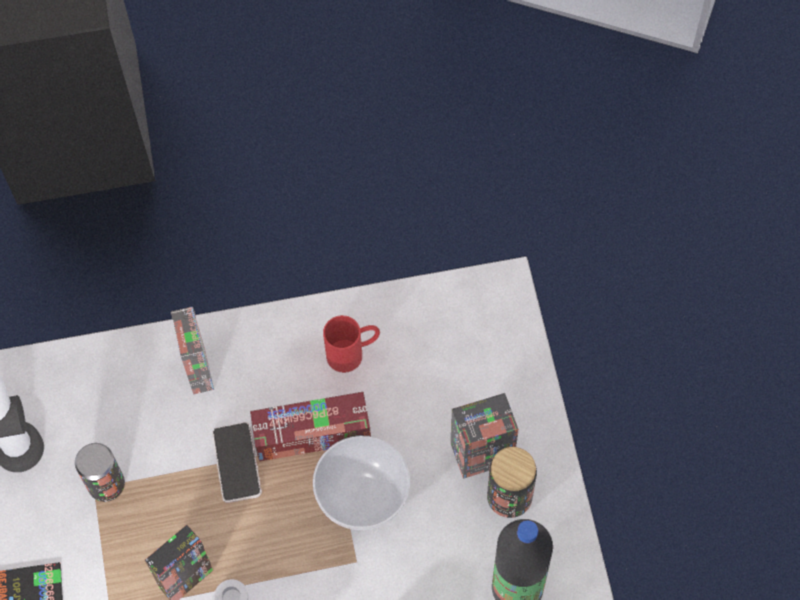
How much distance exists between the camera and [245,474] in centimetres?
284.4

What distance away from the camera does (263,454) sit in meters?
2.835

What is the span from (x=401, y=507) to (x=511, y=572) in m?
0.276

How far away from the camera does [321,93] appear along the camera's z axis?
13.926ft

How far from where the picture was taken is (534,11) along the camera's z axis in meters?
4.348

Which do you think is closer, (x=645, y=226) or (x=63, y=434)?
(x=63, y=434)

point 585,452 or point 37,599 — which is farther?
point 585,452

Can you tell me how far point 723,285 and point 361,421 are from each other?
57.88 inches

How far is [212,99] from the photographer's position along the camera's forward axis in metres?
4.242

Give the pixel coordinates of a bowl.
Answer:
(361,483)

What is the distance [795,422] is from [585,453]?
0.500 metres

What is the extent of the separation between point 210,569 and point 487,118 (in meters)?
1.796

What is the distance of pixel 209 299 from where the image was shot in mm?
3990

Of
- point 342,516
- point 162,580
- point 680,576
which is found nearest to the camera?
point 162,580

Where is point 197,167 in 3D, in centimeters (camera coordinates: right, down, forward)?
(-51.4, -33.6, 415.3)

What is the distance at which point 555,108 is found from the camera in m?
4.214

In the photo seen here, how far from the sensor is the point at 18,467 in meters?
2.835

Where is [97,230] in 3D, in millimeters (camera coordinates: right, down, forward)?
(-754, -173, 4078)

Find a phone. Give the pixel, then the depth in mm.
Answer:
(236,462), 2854 mm
